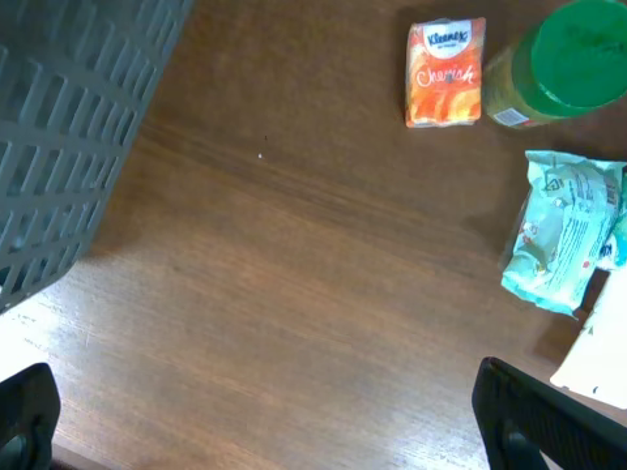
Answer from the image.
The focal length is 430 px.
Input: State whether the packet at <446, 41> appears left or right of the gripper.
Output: right
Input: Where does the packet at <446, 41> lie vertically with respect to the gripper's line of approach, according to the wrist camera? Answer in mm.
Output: up 65 millimetres
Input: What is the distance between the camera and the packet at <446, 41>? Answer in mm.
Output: 316 millimetres
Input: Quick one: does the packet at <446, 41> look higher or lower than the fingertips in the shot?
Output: higher
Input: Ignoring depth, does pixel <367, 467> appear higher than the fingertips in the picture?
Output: no
